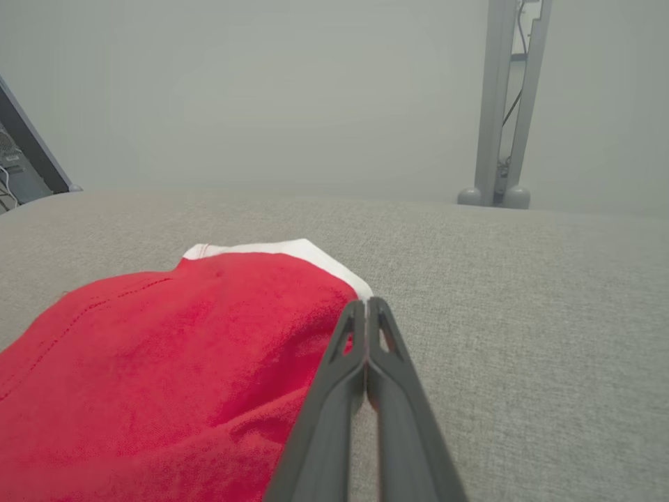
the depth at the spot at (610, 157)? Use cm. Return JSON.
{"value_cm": 46.2}

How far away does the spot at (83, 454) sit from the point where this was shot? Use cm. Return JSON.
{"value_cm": 12.2}

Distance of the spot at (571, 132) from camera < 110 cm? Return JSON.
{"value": true}

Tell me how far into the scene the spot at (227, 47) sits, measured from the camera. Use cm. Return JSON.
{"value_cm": 58.6}

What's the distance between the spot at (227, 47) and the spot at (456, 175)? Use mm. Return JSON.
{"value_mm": 423}

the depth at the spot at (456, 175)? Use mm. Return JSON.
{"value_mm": 554}

